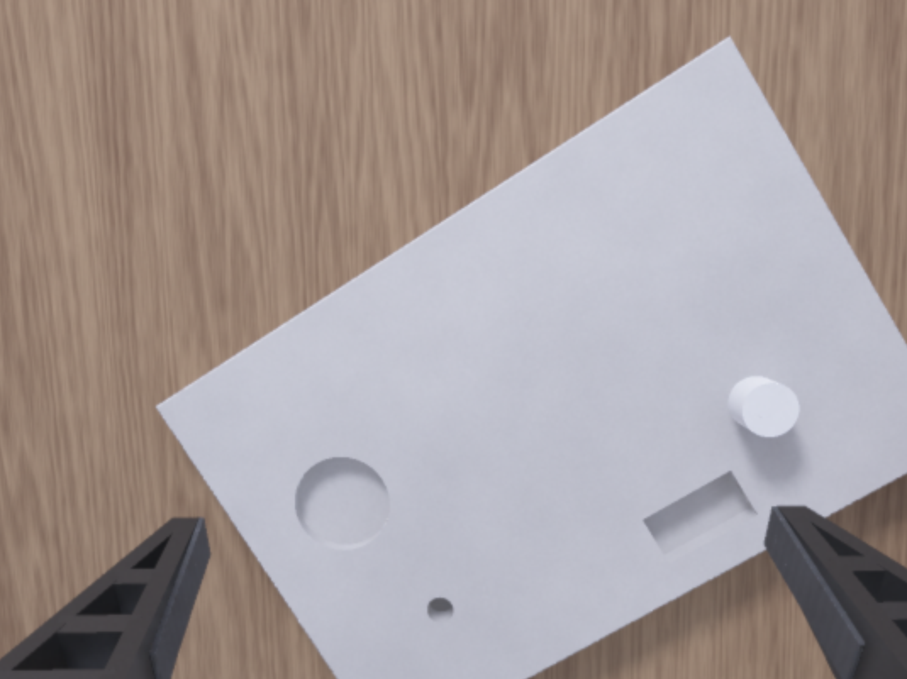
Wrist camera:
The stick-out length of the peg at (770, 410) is 0.011 metres.
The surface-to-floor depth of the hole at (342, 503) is 0.004 metres.
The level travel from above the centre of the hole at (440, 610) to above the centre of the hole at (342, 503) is 0.040 metres.
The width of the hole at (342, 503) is 0.026 metres.
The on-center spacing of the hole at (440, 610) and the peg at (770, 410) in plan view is 0.100 metres.
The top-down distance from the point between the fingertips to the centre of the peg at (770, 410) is 0.071 metres.
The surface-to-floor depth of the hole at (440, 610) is 0.007 metres.
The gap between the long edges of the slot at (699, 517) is 0.014 metres.
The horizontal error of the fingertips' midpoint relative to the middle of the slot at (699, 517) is 0.062 metres.
